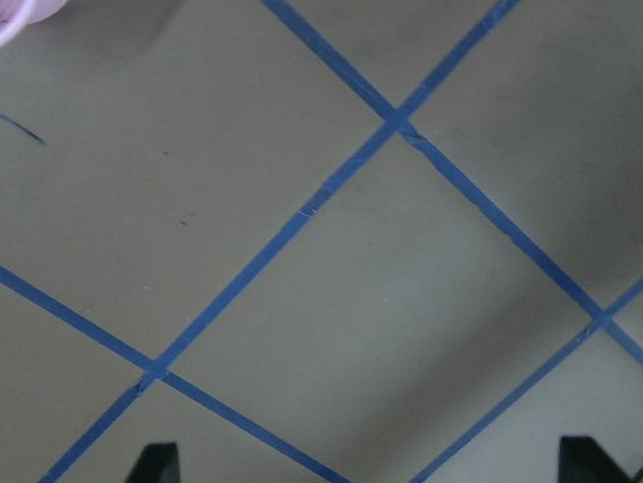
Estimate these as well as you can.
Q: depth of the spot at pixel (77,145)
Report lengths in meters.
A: I'd say 0.371 meters.
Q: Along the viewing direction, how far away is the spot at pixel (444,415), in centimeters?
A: Maybe 50.4 centimeters.
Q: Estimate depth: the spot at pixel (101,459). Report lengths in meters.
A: About 0.472 meters.
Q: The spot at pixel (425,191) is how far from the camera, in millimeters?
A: The camera is 419 millimeters from the spot at pixel (425,191).
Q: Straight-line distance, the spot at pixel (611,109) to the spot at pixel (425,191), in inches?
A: Just about 5.3 inches.
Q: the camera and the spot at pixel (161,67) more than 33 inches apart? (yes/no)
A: no
